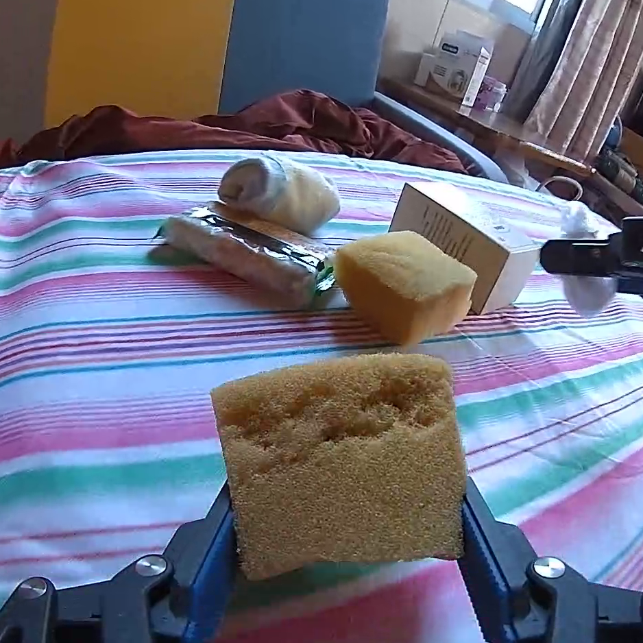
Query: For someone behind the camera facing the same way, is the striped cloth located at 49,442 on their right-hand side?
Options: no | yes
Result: no
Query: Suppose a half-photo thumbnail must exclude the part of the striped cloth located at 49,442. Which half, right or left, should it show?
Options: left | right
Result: right
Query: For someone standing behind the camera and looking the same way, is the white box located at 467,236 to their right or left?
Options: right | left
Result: right
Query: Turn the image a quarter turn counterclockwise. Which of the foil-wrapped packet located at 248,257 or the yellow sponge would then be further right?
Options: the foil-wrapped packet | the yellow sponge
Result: the yellow sponge
